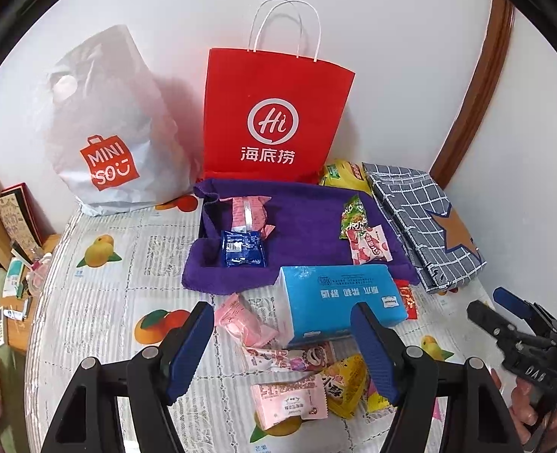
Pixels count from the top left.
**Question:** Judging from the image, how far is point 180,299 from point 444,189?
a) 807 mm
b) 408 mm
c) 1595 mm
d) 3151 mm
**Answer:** a

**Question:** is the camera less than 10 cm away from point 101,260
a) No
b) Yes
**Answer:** a

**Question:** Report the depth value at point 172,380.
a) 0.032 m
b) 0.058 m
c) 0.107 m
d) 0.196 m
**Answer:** b

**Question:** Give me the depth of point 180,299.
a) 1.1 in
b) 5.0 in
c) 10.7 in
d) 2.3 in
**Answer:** c

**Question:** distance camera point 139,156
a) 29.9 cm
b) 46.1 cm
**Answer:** a

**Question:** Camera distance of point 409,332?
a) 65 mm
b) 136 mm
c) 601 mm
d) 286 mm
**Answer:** d

